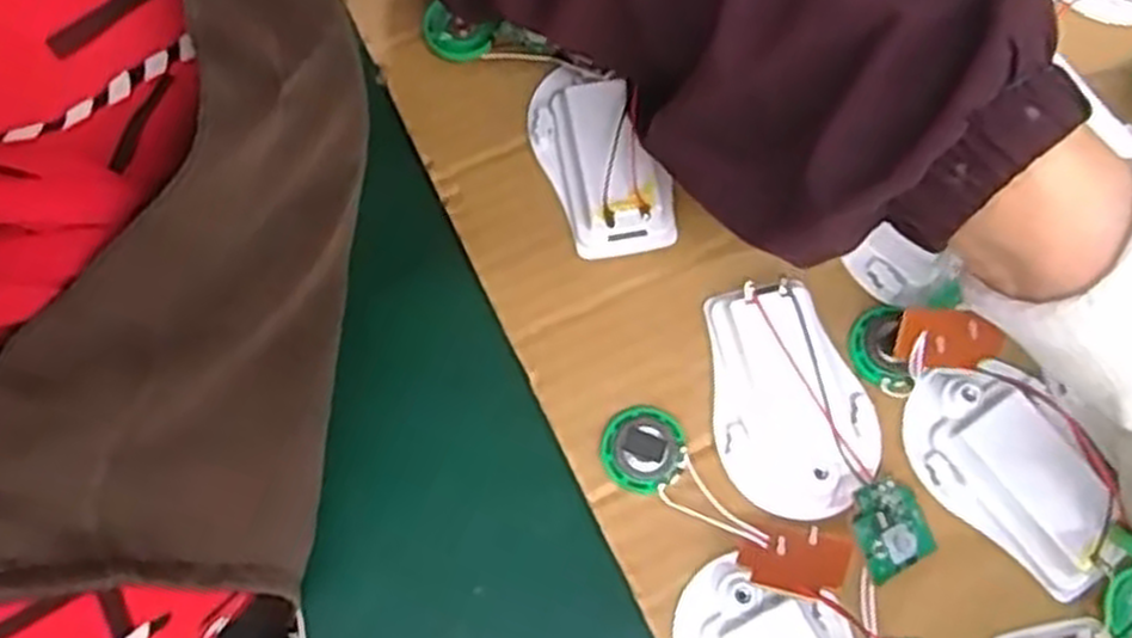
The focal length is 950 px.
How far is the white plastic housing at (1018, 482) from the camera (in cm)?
30.5
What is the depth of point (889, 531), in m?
0.298
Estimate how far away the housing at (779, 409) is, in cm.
31.5
